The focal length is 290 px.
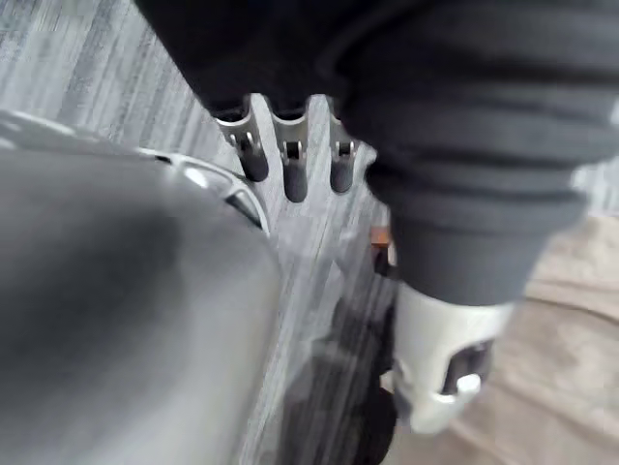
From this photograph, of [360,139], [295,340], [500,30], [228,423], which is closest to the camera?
[500,30]

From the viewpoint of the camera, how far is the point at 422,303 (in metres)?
0.066

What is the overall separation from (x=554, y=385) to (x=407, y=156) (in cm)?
34.7

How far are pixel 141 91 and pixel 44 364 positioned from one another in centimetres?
52.2

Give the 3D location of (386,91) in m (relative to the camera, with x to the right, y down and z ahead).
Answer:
(0.012, -0.027, 0.053)

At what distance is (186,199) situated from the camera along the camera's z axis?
0.445ft

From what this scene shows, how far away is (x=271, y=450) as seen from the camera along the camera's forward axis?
0.630 metres

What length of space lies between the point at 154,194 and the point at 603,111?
139mm

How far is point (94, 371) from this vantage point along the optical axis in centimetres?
7.6

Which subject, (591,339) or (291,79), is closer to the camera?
(291,79)

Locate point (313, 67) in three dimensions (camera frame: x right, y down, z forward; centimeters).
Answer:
(-0.1, -3.9, 6.5)

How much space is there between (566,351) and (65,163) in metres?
0.397

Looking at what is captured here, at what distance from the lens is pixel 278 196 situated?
22.76 inches

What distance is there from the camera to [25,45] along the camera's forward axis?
39.7 cm

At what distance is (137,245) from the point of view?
0.340ft

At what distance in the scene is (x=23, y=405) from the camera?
6.3cm

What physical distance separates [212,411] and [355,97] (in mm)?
106

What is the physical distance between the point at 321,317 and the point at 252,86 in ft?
1.981

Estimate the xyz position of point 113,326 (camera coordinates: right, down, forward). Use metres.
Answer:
(-0.059, 0.024, 0.084)

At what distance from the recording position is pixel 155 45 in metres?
0.467

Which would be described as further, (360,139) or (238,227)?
(238,227)

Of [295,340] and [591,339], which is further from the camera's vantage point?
[295,340]

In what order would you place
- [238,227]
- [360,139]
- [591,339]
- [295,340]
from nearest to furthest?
[360,139] < [238,227] < [591,339] < [295,340]
